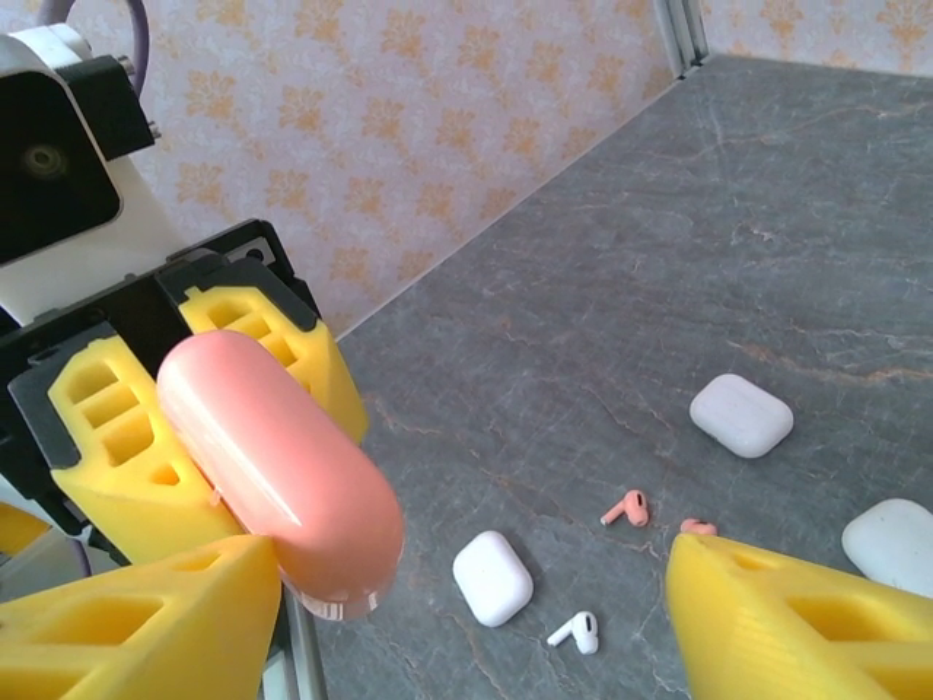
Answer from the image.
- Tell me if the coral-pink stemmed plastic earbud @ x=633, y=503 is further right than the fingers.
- yes
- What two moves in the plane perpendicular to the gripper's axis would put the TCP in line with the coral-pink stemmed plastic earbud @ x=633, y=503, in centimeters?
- 10.3 cm right and 17.9 cm down
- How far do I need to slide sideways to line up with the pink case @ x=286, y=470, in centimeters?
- 3.1 cm left
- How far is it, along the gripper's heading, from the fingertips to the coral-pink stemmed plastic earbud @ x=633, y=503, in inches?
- 8.5 in
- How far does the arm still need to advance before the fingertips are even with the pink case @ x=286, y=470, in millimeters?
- 6 mm
